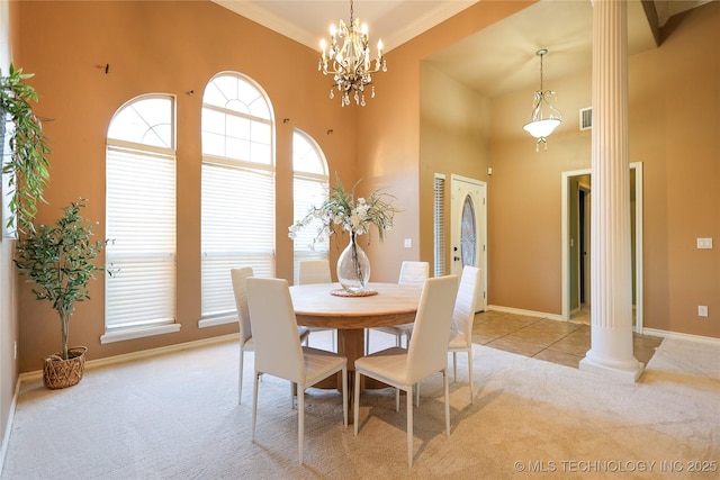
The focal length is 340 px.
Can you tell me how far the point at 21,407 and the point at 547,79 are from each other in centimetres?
674

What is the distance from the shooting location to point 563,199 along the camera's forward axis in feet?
16.0

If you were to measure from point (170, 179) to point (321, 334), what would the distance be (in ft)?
8.13

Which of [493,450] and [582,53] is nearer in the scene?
[493,450]

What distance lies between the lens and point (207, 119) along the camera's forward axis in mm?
3908

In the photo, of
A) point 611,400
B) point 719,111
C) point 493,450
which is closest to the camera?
point 493,450

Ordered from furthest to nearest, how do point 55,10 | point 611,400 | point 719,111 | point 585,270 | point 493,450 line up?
point 585,270 > point 719,111 > point 55,10 > point 611,400 > point 493,450

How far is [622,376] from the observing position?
2.79 metres

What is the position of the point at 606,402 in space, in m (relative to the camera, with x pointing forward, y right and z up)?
(2.43, 1.76, -1.16)

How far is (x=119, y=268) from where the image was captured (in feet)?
10.8

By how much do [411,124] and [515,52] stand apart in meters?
1.54

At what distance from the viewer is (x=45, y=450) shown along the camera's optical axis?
189cm

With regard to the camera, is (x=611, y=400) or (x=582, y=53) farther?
(x=582, y=53)

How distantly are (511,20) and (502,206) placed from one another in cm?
269

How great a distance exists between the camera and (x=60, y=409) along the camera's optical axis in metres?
2.33

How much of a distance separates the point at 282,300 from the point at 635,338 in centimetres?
440

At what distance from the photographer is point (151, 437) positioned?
2.02 m

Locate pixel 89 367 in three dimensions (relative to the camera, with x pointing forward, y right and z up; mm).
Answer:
(3074, -2442, -1148)

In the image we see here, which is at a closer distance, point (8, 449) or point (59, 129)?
point (8, 449)

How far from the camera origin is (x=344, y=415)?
6.86 ft

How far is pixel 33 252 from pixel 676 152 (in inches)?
255

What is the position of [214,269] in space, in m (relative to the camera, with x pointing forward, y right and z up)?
(3.93, -1.68, -0.34)

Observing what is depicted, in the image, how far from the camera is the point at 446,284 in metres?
1.87
